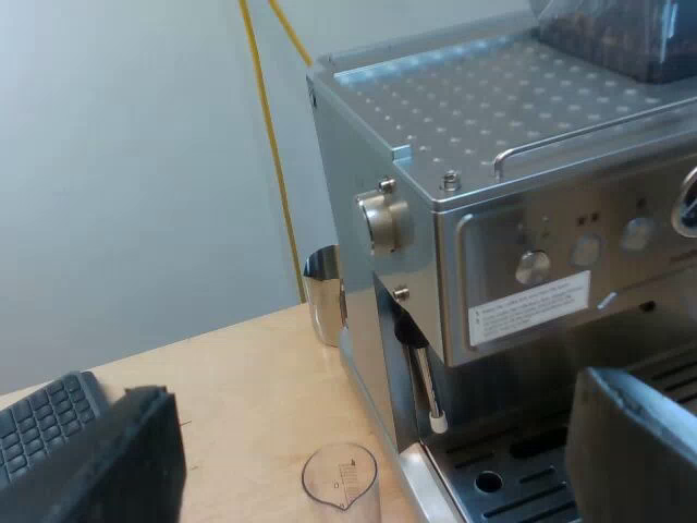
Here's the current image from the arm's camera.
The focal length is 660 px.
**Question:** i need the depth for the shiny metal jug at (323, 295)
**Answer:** 71.4 centimeters

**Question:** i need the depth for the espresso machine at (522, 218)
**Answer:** 31.2 centimeters

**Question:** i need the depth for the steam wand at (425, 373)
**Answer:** 48.3 centimeters

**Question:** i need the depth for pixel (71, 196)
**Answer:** 102.5 centimeters

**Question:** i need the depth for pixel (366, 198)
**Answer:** 37.9 centimeters

